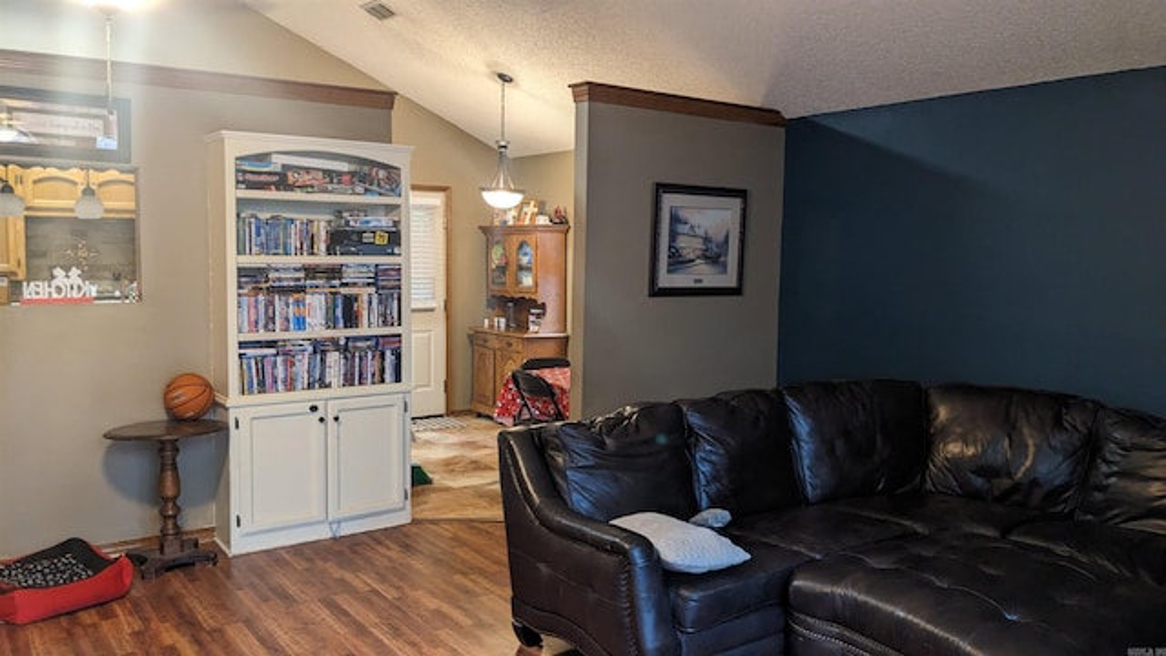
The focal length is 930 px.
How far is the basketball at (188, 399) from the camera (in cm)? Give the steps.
Opposite edges: (162, 396), (215, 396)
Physical size ~ 27.4 cm
Size in pixels = 215 - 162 = 53 px
Distance from the camera = focal length * physical size / size in pixels = 930 * 27.4 / 53 = 480.8 cm
